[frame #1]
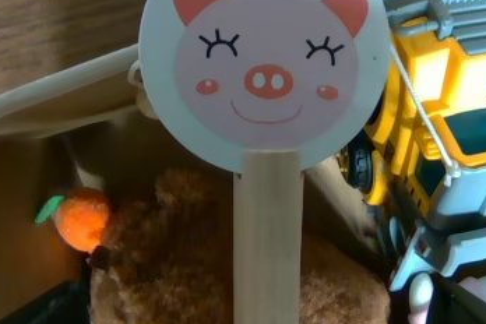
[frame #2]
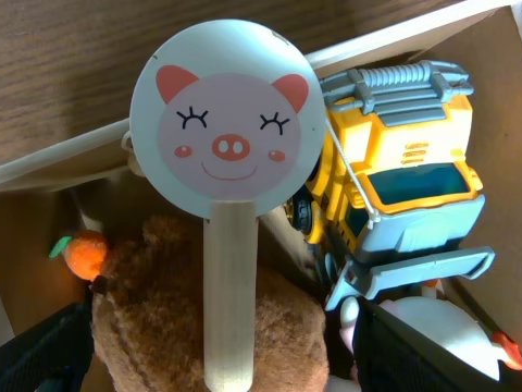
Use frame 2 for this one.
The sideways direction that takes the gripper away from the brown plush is right.
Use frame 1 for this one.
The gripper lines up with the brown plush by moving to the left.
